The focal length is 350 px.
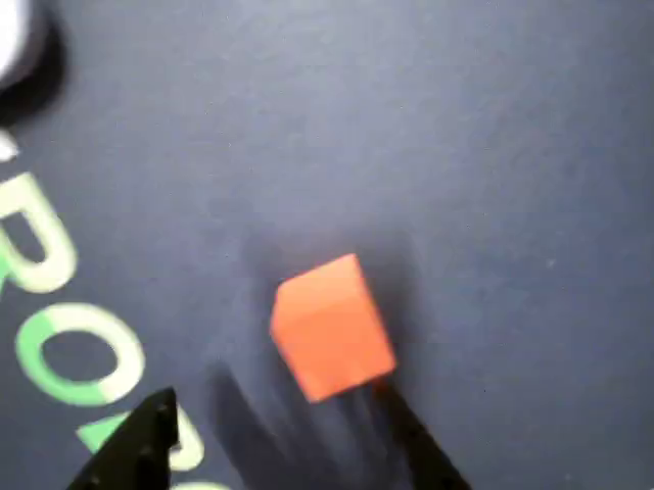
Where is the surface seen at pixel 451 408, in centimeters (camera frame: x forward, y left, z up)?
(12.3, -4.3, -5.5)

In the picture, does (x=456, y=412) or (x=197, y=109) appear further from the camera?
(x=456, y=412)

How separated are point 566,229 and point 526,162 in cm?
2.4

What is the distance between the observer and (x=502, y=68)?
8.3cm

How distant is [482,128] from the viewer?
88mm

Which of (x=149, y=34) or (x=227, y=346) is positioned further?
(x=227, y=346)

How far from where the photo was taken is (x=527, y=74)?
3.28 inches

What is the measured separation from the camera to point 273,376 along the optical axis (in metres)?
0.117

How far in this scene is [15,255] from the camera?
0.327ft

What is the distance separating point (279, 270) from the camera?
102mm

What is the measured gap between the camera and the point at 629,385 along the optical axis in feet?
0.393

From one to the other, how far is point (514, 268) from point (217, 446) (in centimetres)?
11.7

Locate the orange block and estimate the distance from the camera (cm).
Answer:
(332, 328), 7.8 cm

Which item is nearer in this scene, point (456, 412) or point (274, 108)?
point (274, 108)

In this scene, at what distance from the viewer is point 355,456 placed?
0.131 meters

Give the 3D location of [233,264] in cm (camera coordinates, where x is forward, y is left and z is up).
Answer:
(10.2, 2.6, -0.4)

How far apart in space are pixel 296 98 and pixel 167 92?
0.031 meters

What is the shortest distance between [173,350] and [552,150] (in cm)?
12.2
